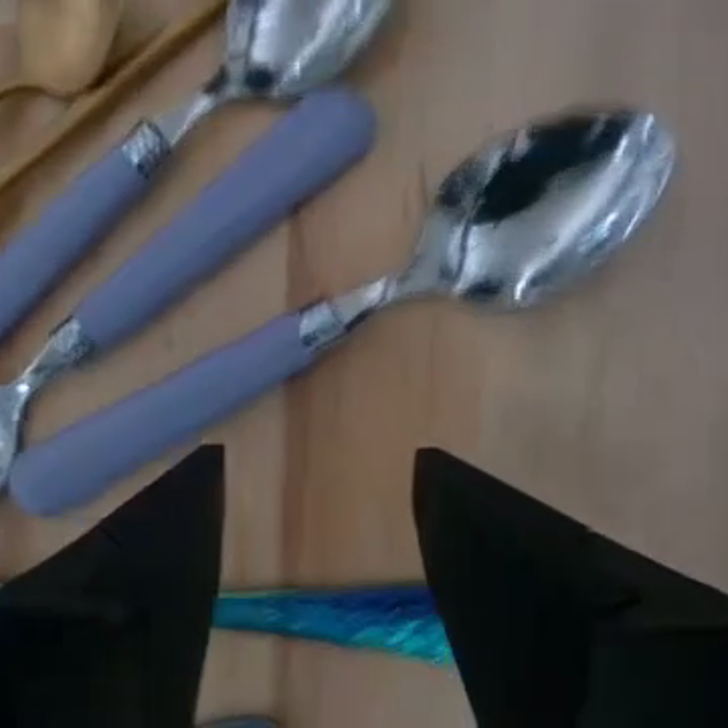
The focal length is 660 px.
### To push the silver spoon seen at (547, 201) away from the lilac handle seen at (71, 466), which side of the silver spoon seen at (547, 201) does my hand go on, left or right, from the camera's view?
left

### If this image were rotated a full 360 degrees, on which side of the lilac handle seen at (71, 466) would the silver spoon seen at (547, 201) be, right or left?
right

